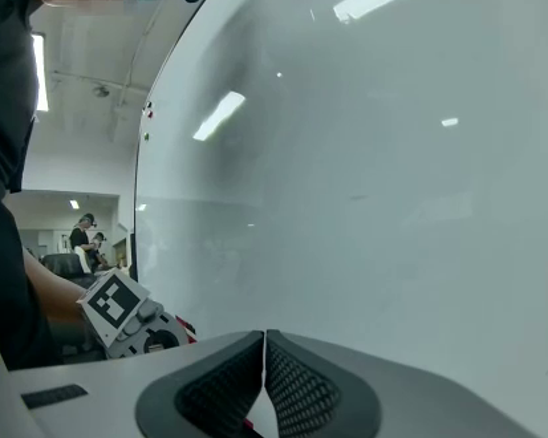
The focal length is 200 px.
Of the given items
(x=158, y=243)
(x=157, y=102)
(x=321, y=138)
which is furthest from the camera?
(x=157, y=102)

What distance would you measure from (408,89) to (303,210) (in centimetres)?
10.2

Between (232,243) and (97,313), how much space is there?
191 mm

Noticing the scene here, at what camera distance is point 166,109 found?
0.450 m

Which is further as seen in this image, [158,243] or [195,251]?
[158,243]

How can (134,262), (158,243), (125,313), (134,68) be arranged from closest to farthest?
(125,313), (158,243), (134,262), (134,68)

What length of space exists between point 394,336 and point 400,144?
0.356 ft

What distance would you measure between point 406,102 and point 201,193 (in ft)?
0.809

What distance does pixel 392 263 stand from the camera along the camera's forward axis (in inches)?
3.95

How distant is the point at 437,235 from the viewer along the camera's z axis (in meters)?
0.085

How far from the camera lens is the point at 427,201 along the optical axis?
89mm

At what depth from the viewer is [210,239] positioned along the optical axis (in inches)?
9.64

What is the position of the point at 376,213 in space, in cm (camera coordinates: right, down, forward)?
(5.8, -0.4, 10.8)

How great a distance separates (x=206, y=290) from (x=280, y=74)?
0.263m

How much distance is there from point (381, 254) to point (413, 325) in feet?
0.144

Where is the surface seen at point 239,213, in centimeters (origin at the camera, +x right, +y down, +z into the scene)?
(-3.5, -0.6, 20.1)

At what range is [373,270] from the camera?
0.107 metres

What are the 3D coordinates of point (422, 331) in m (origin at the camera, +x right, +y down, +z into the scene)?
(0.080, 0.058, 0.084)

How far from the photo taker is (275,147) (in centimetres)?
16.8

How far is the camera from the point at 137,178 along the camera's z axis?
0.705 metres

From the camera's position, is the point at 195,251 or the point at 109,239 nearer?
the point at 195,251

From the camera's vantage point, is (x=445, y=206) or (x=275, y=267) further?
(x=275, y=267)

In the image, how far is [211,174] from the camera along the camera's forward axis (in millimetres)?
247
